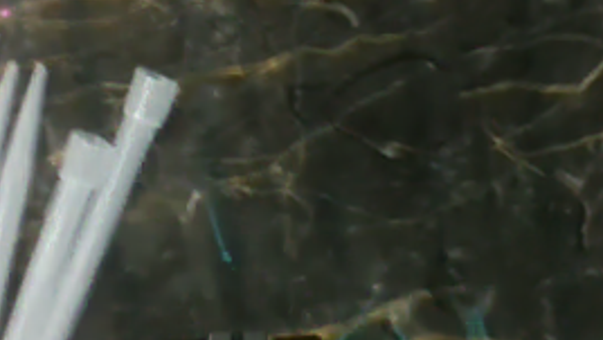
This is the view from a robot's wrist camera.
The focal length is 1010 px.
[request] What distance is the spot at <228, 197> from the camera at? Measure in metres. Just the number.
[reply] 0.372
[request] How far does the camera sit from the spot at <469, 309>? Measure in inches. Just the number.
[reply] 15.3
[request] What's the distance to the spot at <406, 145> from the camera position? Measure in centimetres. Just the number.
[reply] 37.4
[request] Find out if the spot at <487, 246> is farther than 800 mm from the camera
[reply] nope
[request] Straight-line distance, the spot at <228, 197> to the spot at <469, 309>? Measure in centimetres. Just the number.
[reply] 9.9
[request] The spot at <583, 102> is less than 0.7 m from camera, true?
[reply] yep
